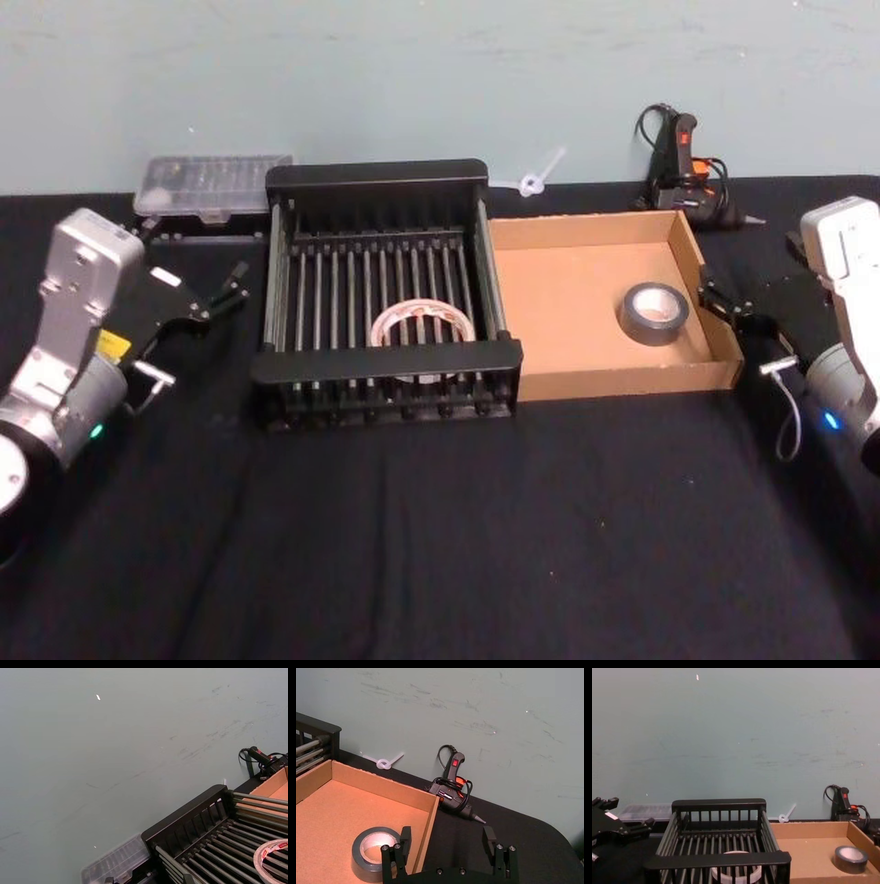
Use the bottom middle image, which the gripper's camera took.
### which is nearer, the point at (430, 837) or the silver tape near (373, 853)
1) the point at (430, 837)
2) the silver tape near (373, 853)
2

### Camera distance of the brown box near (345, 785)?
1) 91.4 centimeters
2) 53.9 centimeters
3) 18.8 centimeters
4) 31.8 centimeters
4

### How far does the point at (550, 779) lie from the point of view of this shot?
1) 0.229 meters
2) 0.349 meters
2

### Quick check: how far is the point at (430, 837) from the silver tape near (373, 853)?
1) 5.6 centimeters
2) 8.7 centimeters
2

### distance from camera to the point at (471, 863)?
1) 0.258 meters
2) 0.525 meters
1

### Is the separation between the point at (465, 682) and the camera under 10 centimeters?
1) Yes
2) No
2

